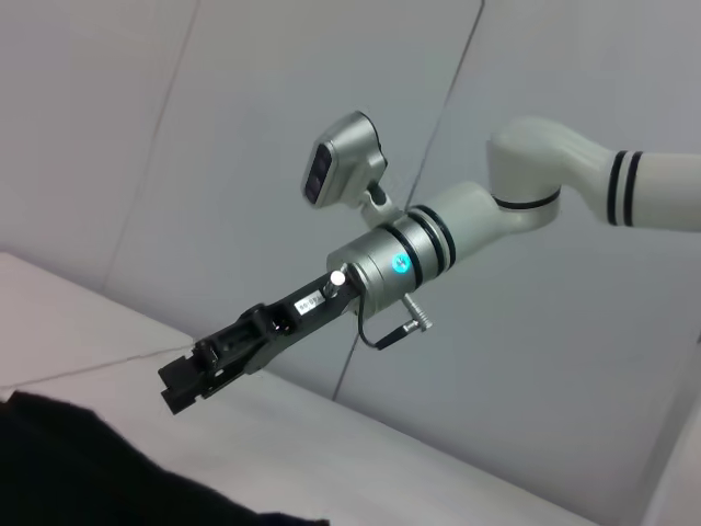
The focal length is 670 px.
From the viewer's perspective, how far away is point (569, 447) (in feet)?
2.715

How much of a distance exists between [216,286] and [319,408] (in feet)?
0.755

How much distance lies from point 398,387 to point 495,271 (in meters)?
0.195

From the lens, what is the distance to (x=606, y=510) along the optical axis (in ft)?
2.678

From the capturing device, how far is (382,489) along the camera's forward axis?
64.8 centimetres

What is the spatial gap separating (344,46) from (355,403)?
468 millimetres

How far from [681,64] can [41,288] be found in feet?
2.756

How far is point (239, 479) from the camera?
1.838ft

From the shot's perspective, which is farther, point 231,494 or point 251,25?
point 251,25

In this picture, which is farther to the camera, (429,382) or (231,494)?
(429,382)

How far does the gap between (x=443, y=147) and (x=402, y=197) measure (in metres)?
0.082

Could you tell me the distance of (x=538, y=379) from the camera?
83.3cm

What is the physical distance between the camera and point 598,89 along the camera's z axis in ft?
2.696

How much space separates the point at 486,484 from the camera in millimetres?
772

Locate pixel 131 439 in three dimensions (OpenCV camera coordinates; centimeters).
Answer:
(-17.5, 14.4, 55.9)

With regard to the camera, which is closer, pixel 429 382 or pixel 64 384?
pixel 64 384

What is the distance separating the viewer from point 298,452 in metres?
0.662

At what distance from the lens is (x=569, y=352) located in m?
0.826

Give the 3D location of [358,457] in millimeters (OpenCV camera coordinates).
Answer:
(16, 202, 708)

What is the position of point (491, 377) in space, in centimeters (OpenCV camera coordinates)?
(18.6, 13.9, 84.3)

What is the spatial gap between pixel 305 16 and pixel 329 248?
307 mm
